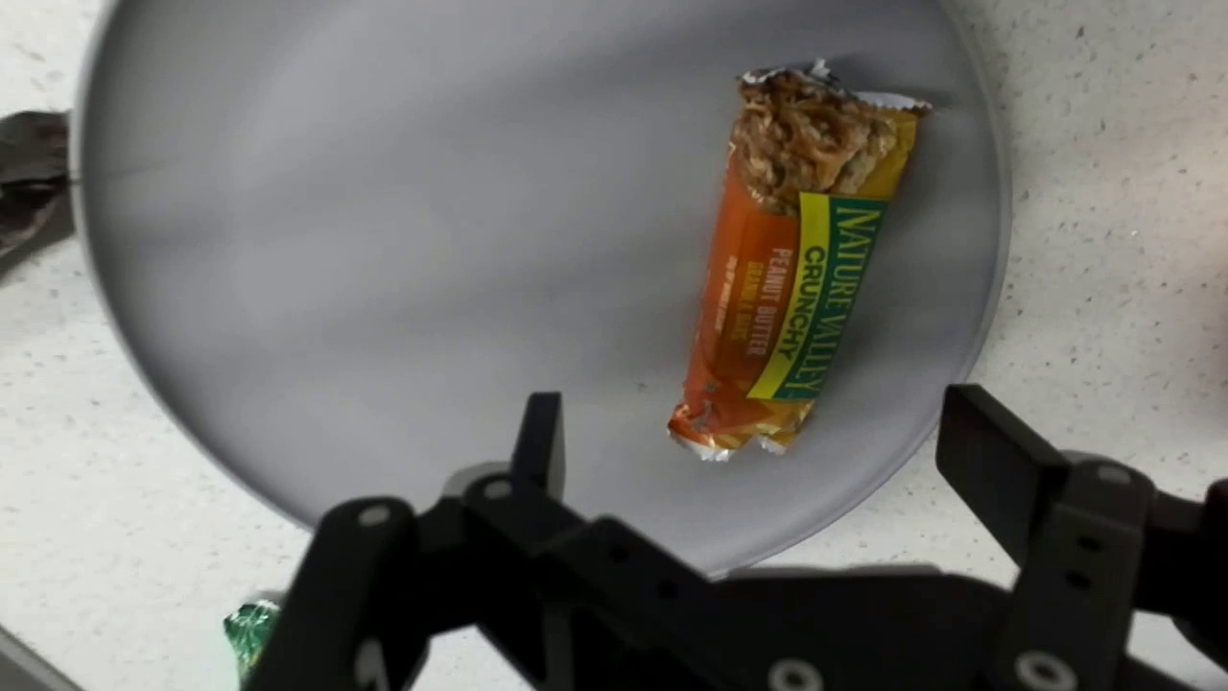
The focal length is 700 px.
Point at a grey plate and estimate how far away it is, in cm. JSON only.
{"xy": [398, 193], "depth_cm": 20.8}
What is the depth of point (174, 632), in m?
0.327
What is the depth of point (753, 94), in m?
0.181
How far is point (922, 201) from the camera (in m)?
0.209
